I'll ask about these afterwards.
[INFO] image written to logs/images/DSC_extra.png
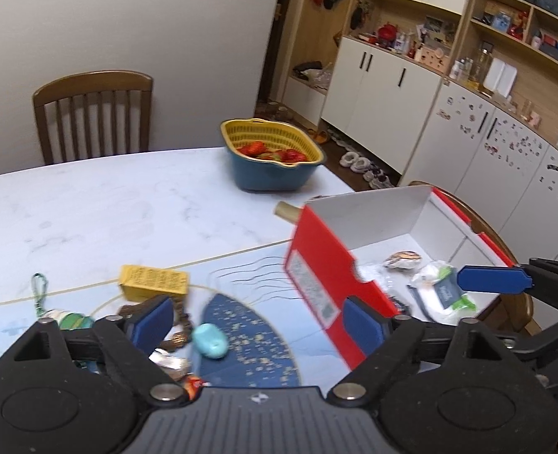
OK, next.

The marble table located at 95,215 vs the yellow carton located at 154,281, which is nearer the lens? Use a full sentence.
Of the marble table located at 95,215 and the yellow carton located at 154,281, the shallower in depth is the yellow carton.
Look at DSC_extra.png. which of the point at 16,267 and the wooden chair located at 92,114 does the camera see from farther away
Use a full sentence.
Between the point at 16,267 and the wooden chair located at 92,114, the one lying at greater depth is the wooden chair located at 92,114.
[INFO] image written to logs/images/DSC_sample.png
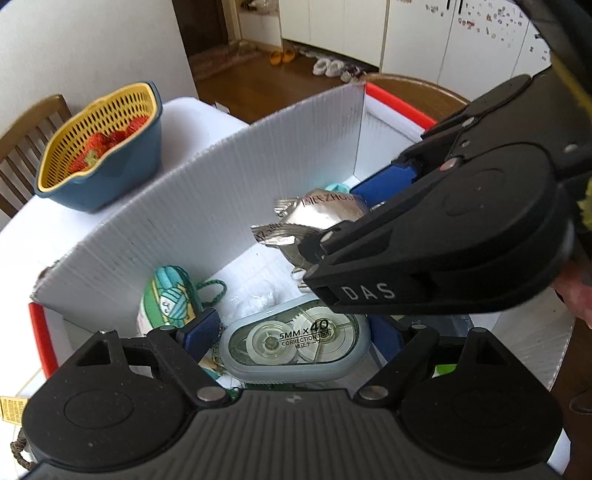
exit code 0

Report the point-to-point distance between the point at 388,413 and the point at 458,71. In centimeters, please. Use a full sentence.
The distance of the point at 388,413 from the point at 458,71 is about 175.6 cm.
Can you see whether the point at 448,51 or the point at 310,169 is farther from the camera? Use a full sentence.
Of the point at 448,51 and the point at 310,169, the more distant from the viewpoint is the point at 448,51.
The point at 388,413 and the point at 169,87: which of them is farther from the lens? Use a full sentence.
Of the point at 388,413 and the point at 169,87, the more distant from the viewpoint is the point at 169,87.
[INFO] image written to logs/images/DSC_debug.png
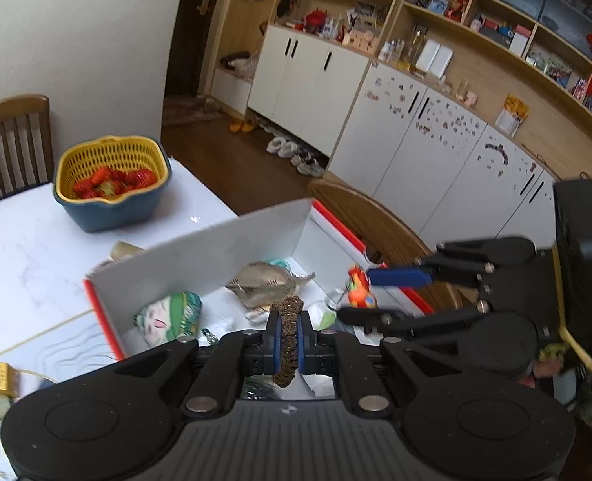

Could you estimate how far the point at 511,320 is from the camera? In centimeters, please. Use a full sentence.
Looking through the camera, the point at 511,320 is about 12.7 cm away.
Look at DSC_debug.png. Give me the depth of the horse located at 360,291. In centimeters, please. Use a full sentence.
The horse located at 360,291 appears at a camera distance of 20.8 cm.
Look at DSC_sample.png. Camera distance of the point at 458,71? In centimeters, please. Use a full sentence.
The photo places the point at 458,71 at a depth of 113.2 cm.
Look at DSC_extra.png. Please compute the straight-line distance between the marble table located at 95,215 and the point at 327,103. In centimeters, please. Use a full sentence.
The segment joining the marble table located at 95,215 and the point at 327,103 has a length of 255.3 cm.
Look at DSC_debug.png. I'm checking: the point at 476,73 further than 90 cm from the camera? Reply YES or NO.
YES.
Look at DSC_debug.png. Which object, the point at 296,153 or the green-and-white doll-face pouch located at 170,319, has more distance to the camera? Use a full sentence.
Of the point at 296,153 and the green-and-white doll-face pouch located at 170,319, the one farther from the camera is the point at 296,153.
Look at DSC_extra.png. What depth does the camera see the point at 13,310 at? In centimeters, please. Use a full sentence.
The distance between the lens and the point at 13,310 is 25.5 cm.
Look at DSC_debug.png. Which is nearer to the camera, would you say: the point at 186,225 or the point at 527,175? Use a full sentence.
Measured from the camera, the closer of the point at 186,225 and the point at 527,175 is the point at 186,225.
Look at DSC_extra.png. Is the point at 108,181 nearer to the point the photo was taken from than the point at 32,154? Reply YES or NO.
YES.
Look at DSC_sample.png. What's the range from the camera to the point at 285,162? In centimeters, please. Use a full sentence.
The camera is separated from the point at 285,162 by 19.6 cm.
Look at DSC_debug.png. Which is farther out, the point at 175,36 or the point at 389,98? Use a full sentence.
For the point at 175,36 versus the point at 389,98, the deeper object is the point at 175,36.
